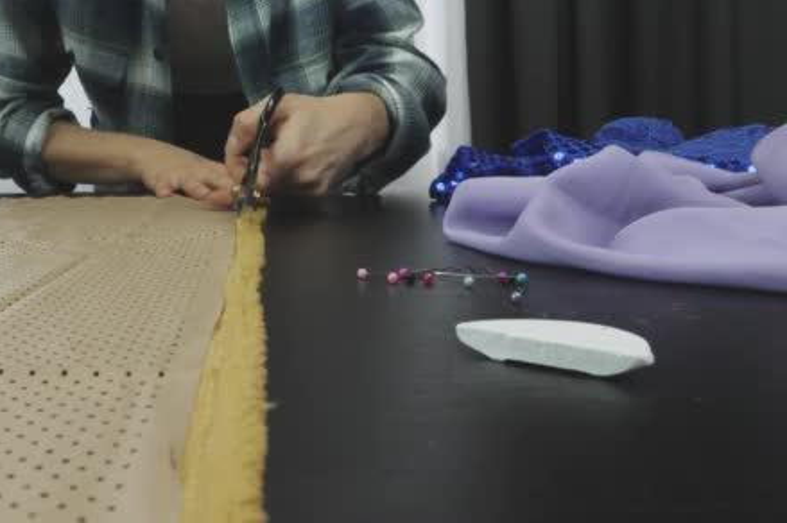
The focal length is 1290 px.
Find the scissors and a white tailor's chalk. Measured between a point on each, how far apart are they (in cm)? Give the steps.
Scissors: at (255, 156), depth ~ 98.1 cm
White tailor's chalk: at (558, 344), depth ~ 56.3 cm
Gap in the image plane ~ 16.4 cm
Depth gap = 98.1 - 56.3 = 41.8 cm
Straight-line distance = sqrt(gap in the image plane**2 + depth gap**2) = sqrt(16.4**2 + 41.8**2) = 44.9 cm
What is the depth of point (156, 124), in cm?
135.4
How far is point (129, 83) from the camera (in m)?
1.34
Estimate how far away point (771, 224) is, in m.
0.70
